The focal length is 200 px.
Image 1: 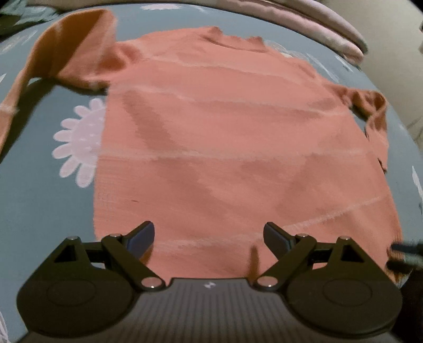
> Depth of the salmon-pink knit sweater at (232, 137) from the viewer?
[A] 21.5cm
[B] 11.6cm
A
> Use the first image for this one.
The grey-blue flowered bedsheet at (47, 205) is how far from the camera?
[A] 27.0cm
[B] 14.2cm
B
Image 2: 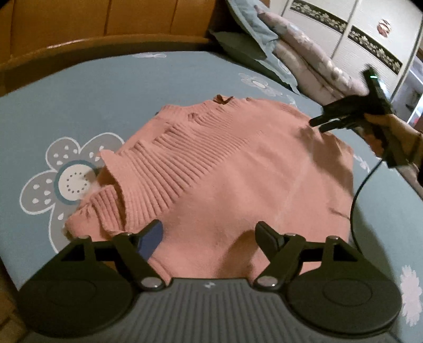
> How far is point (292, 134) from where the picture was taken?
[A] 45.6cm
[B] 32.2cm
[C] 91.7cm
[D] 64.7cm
B
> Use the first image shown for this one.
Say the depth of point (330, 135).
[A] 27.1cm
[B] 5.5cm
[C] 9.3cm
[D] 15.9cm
A
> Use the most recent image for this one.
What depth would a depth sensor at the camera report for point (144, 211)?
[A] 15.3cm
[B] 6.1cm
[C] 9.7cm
A
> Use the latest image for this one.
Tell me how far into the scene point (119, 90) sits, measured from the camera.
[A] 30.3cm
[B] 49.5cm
A
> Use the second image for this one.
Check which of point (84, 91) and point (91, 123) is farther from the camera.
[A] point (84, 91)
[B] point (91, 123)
A
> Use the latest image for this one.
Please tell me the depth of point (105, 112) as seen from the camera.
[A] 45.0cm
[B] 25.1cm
B
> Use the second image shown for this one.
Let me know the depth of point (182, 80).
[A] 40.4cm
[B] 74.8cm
A
